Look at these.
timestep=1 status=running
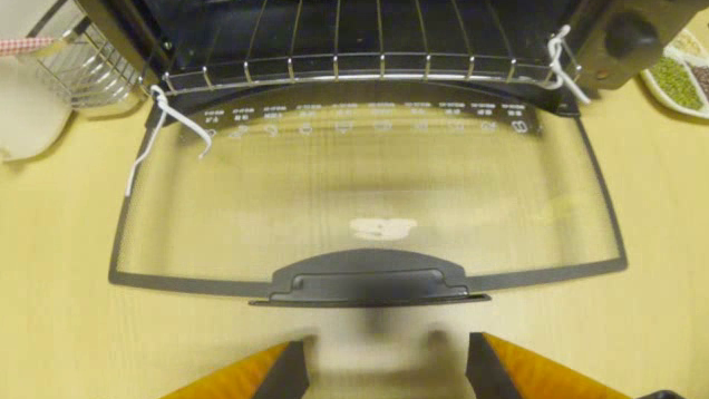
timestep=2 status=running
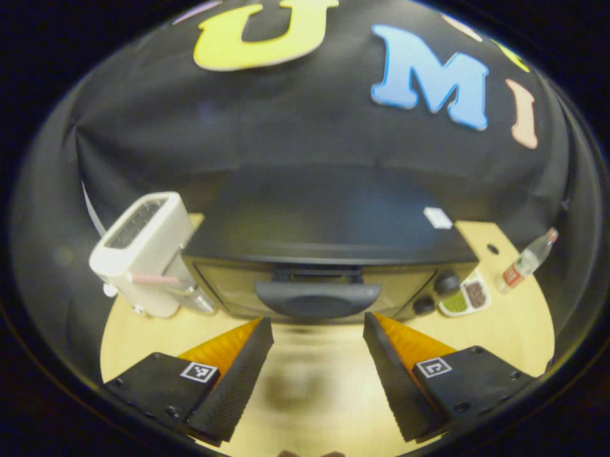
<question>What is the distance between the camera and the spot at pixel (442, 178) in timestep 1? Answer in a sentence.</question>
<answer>Measured from the camera, the spot at pixel (442, 178) in timestep 1 is 0.206m away.</answer>
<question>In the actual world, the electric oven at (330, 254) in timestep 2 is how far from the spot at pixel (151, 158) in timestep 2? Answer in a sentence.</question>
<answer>A string stretched from the electric oven at (330, 254) in timestep 2 to the spot at pixel (151, 158) in timestep 2 would measure 0.431m.</answer>
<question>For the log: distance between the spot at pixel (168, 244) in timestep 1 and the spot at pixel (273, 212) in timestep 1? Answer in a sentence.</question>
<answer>A string stretched from the spot at pixel (168, 244) in timestep 1 to the spot at pixel (273, 212) in timestep 1 would measure 0.074m.</answer>
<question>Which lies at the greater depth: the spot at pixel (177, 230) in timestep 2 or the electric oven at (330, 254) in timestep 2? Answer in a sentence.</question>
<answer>Comparing how far the spot at pixel (177, 230) in timestep 2 and the electric oven at (330, 254) in timestep 2 are from the camera, the farther is the spot at pixel (177, 230) in timestep 2.</answer>
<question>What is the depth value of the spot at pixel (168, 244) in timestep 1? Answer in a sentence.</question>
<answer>Looking through the camera, the spot at pixel (168, 244) in timestep 1 is about 0.202m away.</answer>
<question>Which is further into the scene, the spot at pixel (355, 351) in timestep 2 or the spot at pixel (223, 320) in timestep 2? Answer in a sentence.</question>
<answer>As for the spot at pixel (355, 351) in timestep 2 and the spot at pixel (223, 320) in timestep 2, the farther away is the spot at pixel (223, 320) in timestep 2.</answer>
